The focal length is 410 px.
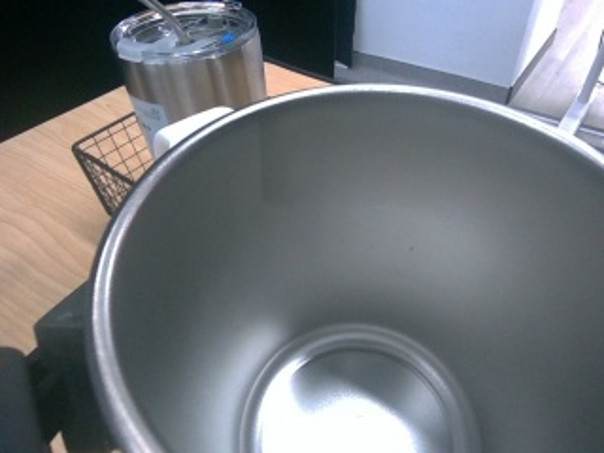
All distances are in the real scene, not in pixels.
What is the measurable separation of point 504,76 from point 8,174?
1.711m

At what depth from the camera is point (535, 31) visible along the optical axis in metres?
1.599

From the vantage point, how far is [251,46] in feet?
0.815

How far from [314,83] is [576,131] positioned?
1.406m

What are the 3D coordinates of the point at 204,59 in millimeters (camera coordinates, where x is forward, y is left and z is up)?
(233, 53, 93)

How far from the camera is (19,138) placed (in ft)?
1.664

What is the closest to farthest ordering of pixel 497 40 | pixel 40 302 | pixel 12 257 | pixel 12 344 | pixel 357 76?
pixel 12 344 < pixel 40 302 < pixel 12 257 < pixel 497 40 < pixel 357 76

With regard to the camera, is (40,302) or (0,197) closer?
(40,302)

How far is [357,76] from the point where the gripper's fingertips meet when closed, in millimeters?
1969

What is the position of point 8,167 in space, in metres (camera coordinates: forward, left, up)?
(0.464, 0.314, 0.064)

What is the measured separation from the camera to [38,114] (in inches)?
31.19

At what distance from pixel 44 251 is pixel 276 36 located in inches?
49.62

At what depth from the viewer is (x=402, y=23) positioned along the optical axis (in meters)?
1.733

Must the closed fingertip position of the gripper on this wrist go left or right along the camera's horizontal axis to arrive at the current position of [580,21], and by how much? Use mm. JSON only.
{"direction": "right", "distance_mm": 1603}

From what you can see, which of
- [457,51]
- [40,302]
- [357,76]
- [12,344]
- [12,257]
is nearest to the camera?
[12,344]

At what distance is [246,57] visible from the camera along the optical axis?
0.248 meters

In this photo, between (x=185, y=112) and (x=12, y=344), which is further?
(x=12, y=344)

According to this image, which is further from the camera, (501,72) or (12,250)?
(501,72)

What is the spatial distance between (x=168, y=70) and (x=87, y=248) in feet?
0.659

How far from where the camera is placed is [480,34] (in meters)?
1.567

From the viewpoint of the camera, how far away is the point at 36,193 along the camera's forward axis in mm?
424

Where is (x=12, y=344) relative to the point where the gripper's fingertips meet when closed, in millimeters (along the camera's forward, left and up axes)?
(189, 219, -74)

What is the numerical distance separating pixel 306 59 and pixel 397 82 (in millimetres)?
624

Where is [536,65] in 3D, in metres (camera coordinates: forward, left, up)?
(1.885, -1.137, 0.781)

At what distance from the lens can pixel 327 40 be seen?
137.8 cm

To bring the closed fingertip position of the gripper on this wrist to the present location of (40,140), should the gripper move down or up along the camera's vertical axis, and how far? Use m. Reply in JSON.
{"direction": "up", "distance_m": 0.108}

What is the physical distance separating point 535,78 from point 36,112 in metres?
1.909
